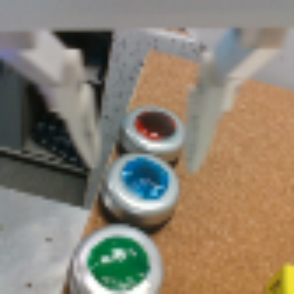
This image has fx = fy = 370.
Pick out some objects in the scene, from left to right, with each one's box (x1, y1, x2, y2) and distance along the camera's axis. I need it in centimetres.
1. green silver round button: [70, 224, 164, 294], 26.7 cm
2. blue silver round button: [102, 154, 178, 228], 31.1 cm

